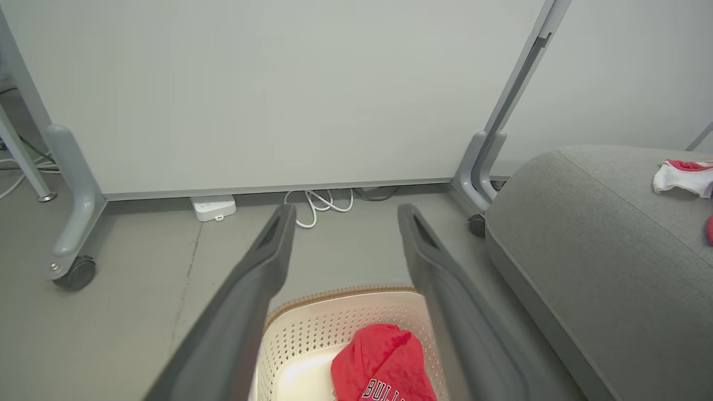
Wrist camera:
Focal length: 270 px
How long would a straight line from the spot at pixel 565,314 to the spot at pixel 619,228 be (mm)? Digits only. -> 172
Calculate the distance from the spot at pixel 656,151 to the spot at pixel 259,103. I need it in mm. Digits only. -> 840
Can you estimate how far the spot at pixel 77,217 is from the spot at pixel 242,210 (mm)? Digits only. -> 323
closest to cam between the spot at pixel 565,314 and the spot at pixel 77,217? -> spot at pixel 565,314
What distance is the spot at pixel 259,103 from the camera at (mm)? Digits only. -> 545
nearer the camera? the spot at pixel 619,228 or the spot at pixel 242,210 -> spot at pixel 619,228
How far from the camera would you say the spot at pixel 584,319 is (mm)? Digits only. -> 419
